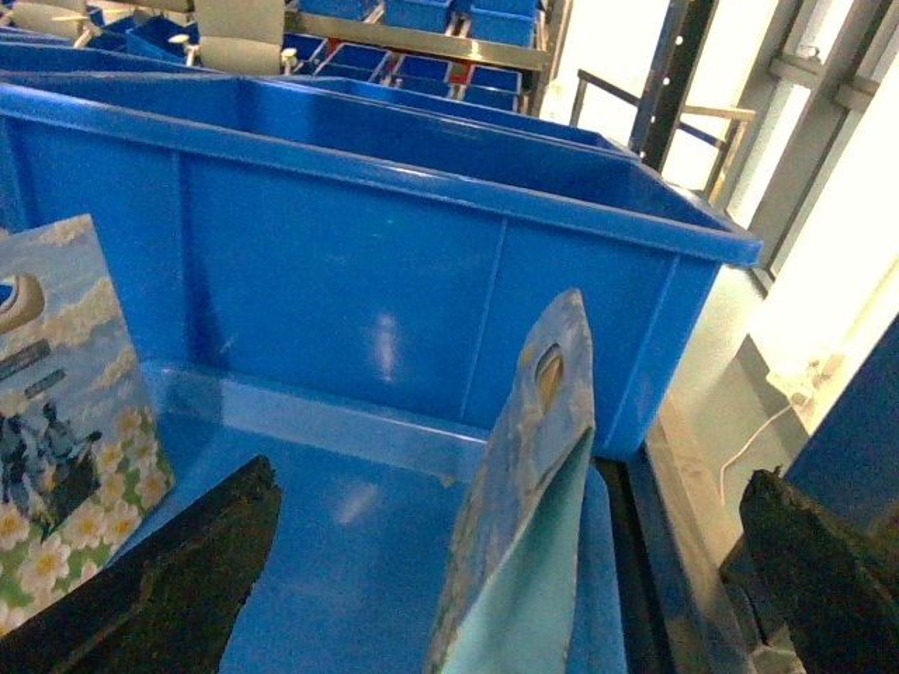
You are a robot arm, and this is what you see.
Q: how much up/down does the arm need to go, in the gripper's own frame, to face the blue tray @ (372, 478) straight on
Round it.
A: Down by 0.18 m
Q: how far is the flower gift bag @ (86, 466) away from the gripper tips
Round it.
A: Approximately 0.23 m
Q: Is the separation between the large blue bin @ (441, 245) and the tool tip below 0.6 m?
A: Yes
Q: What is the projected distance from the fingertips to the blue tray @ (372, 478) along the approach direction? Round it.
A: Approximately 0.19 m
